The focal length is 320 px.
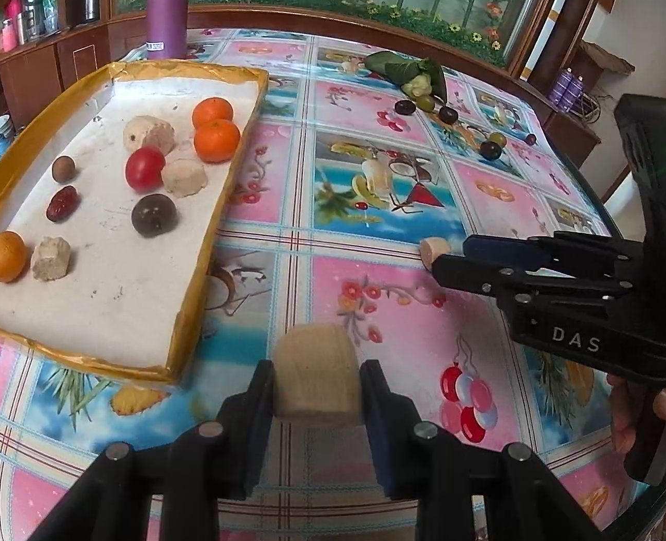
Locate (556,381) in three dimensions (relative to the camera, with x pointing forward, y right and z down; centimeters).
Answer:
(17.4, 15.9, 7.5)

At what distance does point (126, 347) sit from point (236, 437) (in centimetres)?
9.5

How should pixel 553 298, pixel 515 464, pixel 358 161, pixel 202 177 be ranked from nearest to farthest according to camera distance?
pixel 515 464, pixel 553 298, pixel 202 177, pixel 358 161

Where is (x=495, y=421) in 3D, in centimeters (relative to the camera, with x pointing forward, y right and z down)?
(14.8, 9.3, 8.3)

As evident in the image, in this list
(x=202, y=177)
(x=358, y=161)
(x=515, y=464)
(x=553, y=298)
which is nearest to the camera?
(x=515, y=464)

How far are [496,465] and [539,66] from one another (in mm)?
1845

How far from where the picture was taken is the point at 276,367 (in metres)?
0.106

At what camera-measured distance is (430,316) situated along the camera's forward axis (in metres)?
0.182

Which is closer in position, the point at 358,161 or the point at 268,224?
the point at 268,224

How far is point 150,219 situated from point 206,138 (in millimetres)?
79

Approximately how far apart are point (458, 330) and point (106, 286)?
207 mm

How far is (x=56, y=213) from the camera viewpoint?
150mm

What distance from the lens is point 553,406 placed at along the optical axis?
0.161 m

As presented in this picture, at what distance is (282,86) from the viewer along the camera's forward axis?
0.334 meters

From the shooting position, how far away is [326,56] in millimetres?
433

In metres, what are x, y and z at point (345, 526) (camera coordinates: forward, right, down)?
(0.102, 0.007, 0.107)

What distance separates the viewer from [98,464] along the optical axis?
50 mm

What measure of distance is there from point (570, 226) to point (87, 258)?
1.548 ft

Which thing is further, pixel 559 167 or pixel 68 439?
pixel 559 167

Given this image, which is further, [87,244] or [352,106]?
[352,106]

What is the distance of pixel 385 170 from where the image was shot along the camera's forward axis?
0.262m

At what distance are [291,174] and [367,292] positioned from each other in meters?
0.112

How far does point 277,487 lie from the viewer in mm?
108
